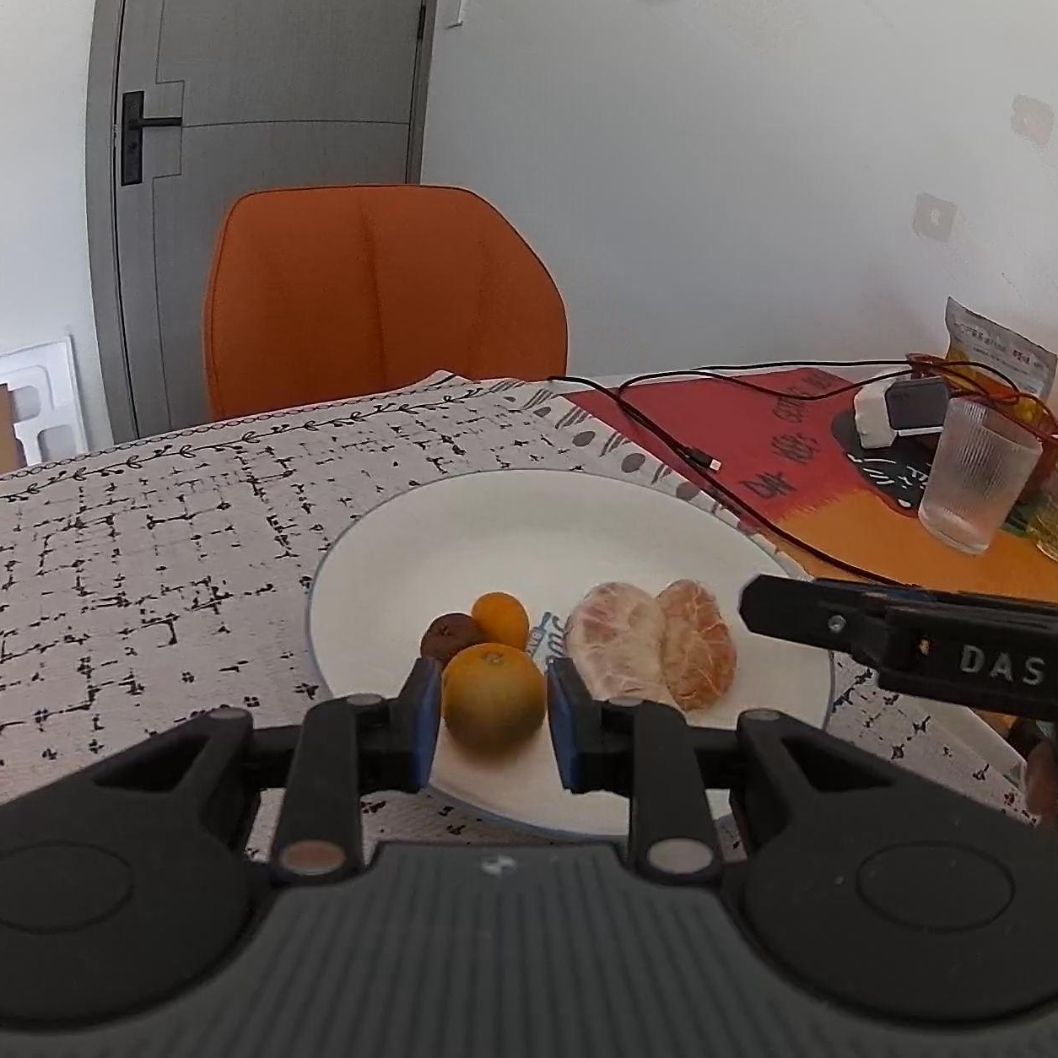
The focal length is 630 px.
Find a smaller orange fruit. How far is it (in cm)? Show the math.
Location: (501, 614)
Edges: (471, 610), (530, 626)
Span in the image = √((530 - 471)² + (626 - 610)²) = 61 px
Physical span ≈ 2.4 cm
Distance from the camera = focal length · physical span / span in the image = 630 · 2.4 / 61 = 24.8 cm
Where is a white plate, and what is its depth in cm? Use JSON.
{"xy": [543, 537], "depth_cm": 30.7}
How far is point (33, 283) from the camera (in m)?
1.096
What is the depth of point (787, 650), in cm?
22.8
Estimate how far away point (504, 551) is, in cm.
29.6
